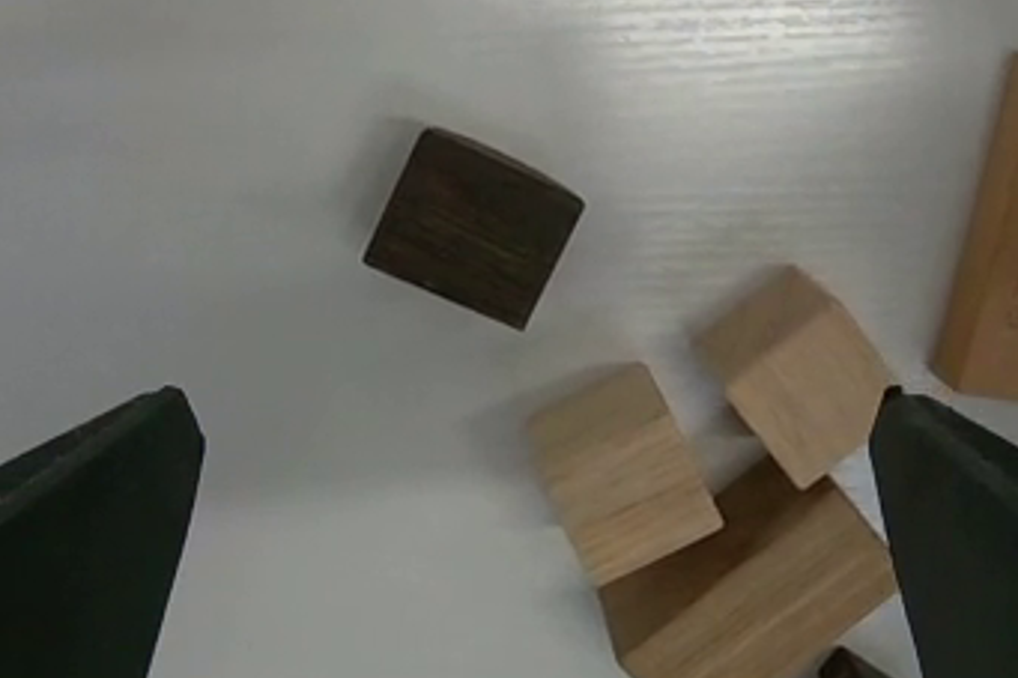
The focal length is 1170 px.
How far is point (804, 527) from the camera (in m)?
0.243
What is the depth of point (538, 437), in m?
0.248
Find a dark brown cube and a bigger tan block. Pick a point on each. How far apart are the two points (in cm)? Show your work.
Dark brown cube: pixel (470, 228), depth ≈ 23.0 cm
Bigger tan block: pixel (750, 598), depth ≈ 24.5 cm
Offset in the image plane ≈ 9.6 cm
Depth offset = 24.5 - 23.0 = 1.5 cm
Total distance = √(offset in the image plane² + depth offset²) = √(9.6² + 1.5²) = 9.7 cm
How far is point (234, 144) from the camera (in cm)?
23.6
